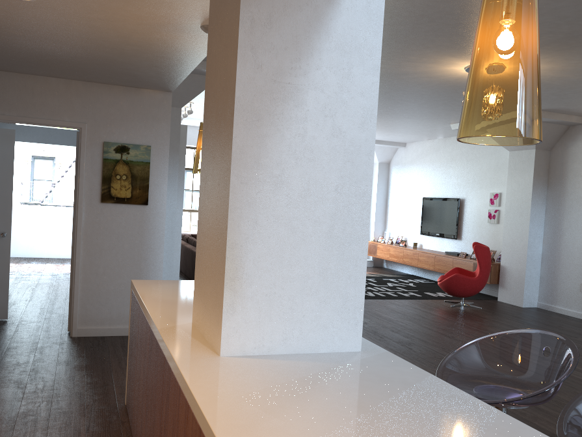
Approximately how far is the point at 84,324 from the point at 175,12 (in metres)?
3.57

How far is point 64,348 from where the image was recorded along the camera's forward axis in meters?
5.27

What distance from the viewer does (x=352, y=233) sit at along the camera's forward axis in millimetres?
2361

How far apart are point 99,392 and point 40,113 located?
2805 millimetres

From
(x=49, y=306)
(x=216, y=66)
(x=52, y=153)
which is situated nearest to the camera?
(x=216, y=66)

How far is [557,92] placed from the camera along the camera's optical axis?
23.0 ft

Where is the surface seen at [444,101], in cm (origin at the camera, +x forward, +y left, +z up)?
(802, -214, 163)

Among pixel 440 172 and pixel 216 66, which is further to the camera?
pixel 440 172

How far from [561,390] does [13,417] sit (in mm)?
4261

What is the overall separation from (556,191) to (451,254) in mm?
2611

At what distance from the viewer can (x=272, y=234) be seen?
2.24 metres

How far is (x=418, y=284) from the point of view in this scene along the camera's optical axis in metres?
11.2

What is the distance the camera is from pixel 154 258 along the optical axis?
596 cm

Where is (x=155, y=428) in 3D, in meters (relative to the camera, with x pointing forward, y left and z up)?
(2.51, 0.59, -0.92)

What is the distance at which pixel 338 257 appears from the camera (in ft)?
7.69

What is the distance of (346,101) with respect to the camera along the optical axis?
7.62ft

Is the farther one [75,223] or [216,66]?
[75,223]

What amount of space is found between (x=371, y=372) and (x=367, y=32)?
1.34m

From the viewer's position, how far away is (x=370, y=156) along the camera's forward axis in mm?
2372

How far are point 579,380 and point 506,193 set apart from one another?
4986mm

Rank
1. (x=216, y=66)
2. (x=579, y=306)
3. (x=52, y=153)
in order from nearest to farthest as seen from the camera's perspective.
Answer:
(x=216, y=66), (x=579, y=306), (x=52, y=153)

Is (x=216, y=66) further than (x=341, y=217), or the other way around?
(x=216, y=66)

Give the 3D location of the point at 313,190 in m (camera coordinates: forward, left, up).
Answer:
(2.29, -0.09, 0.11)
